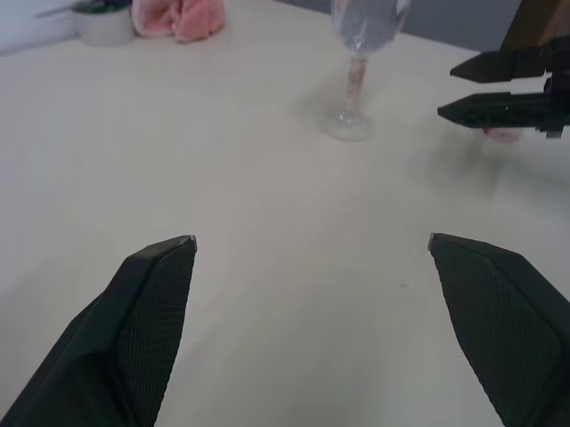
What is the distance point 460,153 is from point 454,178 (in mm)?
46

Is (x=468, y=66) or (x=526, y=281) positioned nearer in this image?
(x=526, y=281)

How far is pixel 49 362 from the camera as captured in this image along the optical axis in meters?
0.058

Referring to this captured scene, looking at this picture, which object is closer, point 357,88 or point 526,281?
point 526,281

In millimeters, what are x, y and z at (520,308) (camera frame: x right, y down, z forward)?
(42, 18, 66)

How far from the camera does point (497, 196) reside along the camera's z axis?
331 mm

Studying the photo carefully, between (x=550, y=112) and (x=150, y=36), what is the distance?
1.905ft

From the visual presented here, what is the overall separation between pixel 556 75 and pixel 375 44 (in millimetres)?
146

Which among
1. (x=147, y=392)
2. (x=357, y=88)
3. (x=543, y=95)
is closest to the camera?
(x=147, y=392)

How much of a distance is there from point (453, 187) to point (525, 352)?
0.984ft

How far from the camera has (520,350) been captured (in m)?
0.066

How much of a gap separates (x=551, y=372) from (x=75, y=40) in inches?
28.01

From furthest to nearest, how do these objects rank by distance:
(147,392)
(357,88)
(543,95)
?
(357,88), (543,95), (147,392)

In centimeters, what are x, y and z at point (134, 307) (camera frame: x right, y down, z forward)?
(-2.9, 1.7, 6.4)

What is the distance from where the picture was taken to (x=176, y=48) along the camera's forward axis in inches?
21.49

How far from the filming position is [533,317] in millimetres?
63

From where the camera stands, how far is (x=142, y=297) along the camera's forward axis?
0.067 meters

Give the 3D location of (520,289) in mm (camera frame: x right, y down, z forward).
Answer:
(43, 15, 67)

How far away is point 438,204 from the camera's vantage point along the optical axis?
1.054ft

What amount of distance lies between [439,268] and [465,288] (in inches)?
0.59

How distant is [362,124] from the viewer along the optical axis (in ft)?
1.339

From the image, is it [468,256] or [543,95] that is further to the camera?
[543,95]

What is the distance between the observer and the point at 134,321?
63 millimetres
